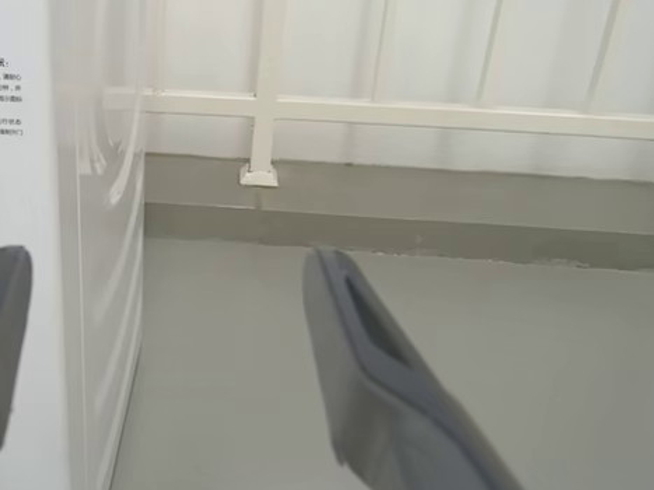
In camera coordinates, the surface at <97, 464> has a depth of 60.6 cm.
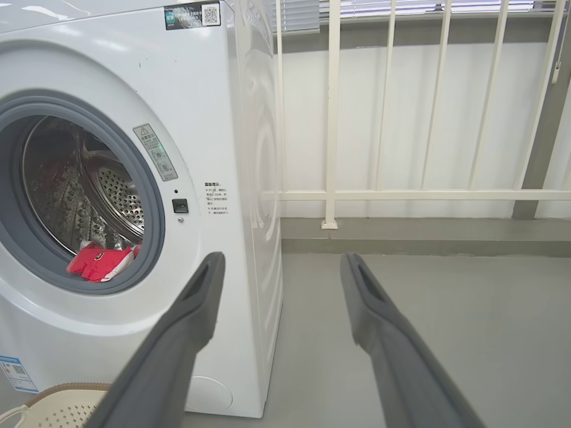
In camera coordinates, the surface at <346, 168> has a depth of 140.3 cm.
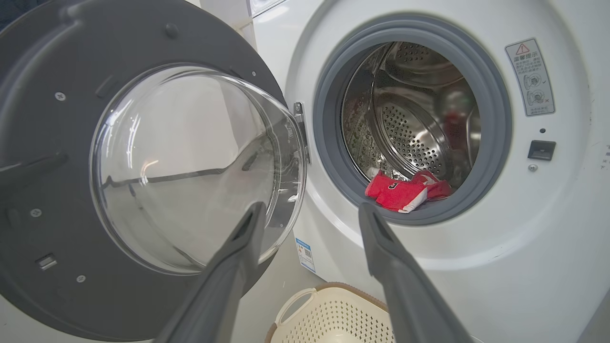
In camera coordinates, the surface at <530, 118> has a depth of 24.9 cm.
